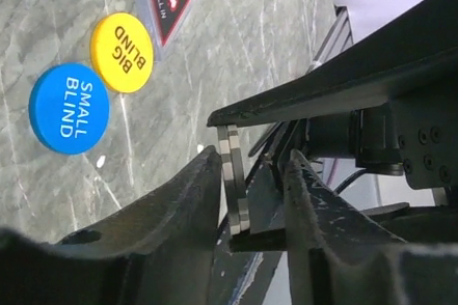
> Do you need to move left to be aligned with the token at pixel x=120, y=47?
Yes.
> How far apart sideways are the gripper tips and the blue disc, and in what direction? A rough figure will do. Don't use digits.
Left by four inches.
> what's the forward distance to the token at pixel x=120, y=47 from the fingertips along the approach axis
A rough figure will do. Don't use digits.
Five inches.
